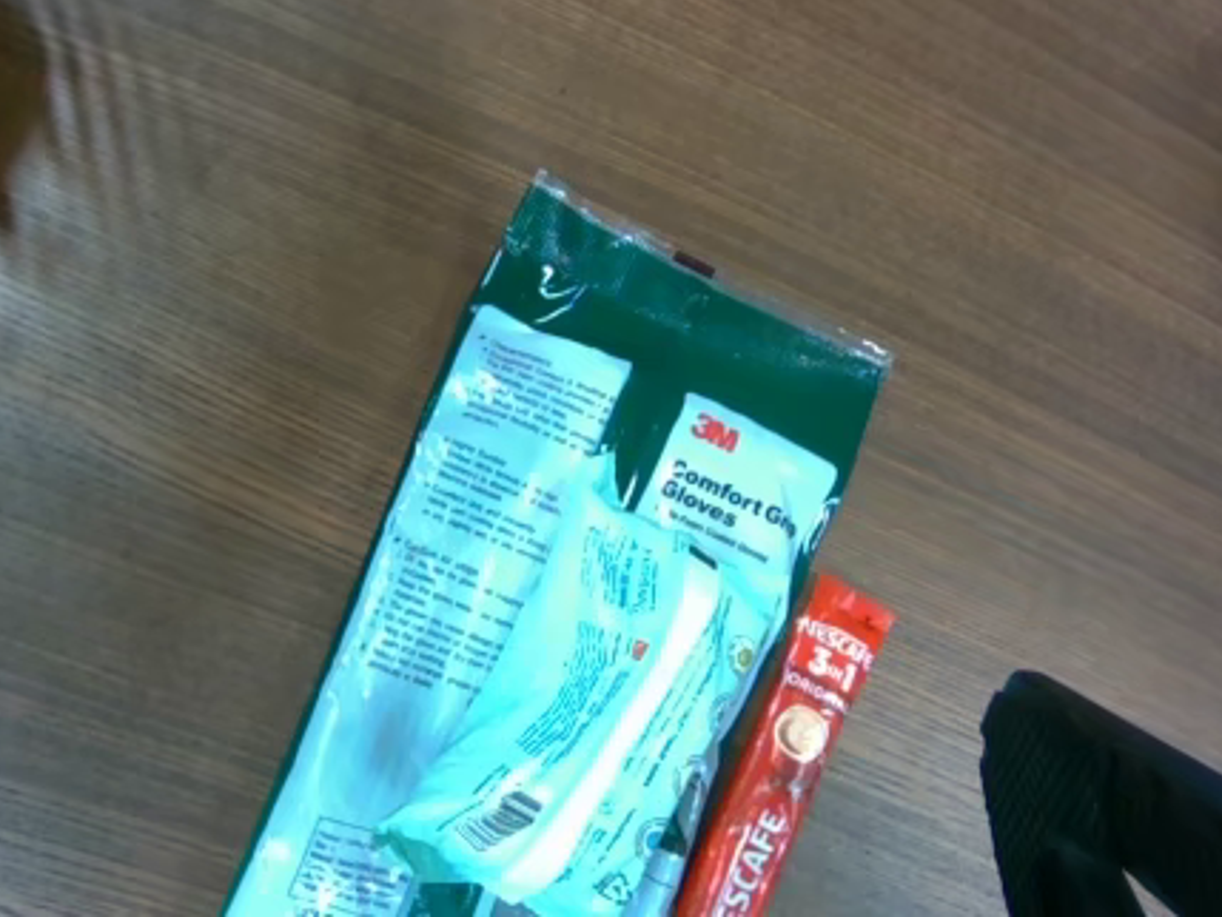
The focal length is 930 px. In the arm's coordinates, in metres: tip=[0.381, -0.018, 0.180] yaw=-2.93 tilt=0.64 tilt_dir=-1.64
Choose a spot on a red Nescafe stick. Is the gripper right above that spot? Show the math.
Red Nescafe stick: pixel (838, 630)
Where the gripper would land: (378, 614)
Error right in the picture ≈ 0.151 m
Error up in the picture ≈ -0.007 m
Picture right, in the arm's axes = (cos(yaw), sin(yaw)) = (cos(-2.93), sin(-2.93)) = (-0.978, -0.210)
Picture up, in the arm's axes = (-sin(yaw), cos(yaw)) = (0.210, -0.978)
Move = error right × picture right + error up × picture up = 0.151 × (-0.978, -0.210) + (-0.007) × (0.210, -0.978) = (-0.149, -0.025) m
New position = tip + move = (0.381, -0.018) + (-0.149, -0.025) = (0.232, -0.043) m
Length of the move = √((-0.149)² + (-0.025)²) = 0.151 m
Lined up (within 0.02 m)? 0.151 ≥ 0.02, so no
